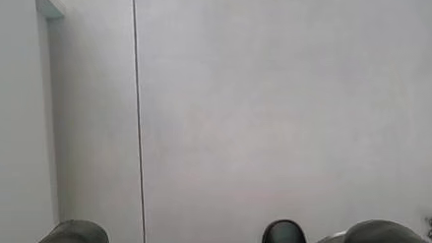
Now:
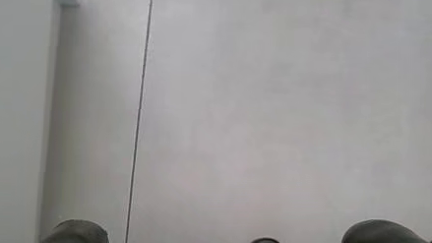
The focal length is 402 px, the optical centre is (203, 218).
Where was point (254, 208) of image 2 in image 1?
[265, 191]
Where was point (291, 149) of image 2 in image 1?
[295, 127]
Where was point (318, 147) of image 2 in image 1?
[321, 121]
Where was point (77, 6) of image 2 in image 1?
[61, 17]
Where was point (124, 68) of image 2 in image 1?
[117, 72]
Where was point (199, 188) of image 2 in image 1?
[208, 179]
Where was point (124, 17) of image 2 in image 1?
[110, 21]
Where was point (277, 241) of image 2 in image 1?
[293, 222]
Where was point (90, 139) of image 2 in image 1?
[95, 146]
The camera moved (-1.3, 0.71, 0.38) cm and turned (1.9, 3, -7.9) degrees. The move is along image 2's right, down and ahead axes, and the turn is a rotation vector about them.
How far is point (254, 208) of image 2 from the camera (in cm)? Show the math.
In image 1: (265, 191)
Lens distortion: small
Corrected for the turn = (265, 191) rotated by (-1.9, -3, 7.9) degrees = (246, 212)
Shift in x = 246 - 254 = -8 px, too small to triangulate
Depth ≈ 63.6 cm
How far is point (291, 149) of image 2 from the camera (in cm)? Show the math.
In image 1: (295, 127)
Lens distortion: small
Corrected for the turn = (295, 127) rotated by (-1.9, -3, 7.9) degrees = (283, 154)
Shift in x = 283 - 291 = -8 px, too small to triangulate
Depth ≈ 63.0 cm
